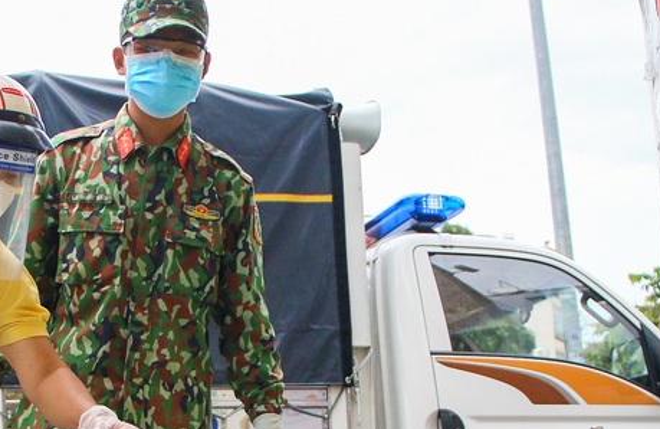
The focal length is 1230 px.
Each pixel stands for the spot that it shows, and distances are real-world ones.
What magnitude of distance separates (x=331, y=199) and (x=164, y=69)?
258 centimetres

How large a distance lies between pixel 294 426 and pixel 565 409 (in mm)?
1210

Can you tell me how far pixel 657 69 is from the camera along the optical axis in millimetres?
3295

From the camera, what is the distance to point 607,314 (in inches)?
227

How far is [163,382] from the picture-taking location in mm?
2919

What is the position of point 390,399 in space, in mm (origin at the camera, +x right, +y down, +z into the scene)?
(264, 812, 5448)

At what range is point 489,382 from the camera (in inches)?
215

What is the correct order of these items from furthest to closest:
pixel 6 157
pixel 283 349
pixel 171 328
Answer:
pixel 283 349 → pixel 171 328 → pixel 6 157

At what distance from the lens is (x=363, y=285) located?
5.48m

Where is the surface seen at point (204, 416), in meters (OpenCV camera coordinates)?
(-0.30, 0.49, 2.95)

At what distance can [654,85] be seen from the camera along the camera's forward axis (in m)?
3.40

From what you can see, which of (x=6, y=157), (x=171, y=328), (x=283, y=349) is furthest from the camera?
(x=283, y=349)

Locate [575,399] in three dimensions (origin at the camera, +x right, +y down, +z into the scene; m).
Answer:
(1.07, 0.82, 5.55)

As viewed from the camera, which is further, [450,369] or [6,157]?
[450,369]

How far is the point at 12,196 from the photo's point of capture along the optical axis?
2535 mm

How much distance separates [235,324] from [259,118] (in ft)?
8.28

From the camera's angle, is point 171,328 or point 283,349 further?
point 283,349

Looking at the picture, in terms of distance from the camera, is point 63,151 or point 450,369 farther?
point 450,369

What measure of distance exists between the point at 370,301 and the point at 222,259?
101 inches

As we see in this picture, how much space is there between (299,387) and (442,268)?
2.87ft

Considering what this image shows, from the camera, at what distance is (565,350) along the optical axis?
5691mm

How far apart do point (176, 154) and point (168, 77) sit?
0.19 meters

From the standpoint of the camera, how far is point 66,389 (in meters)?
2.58
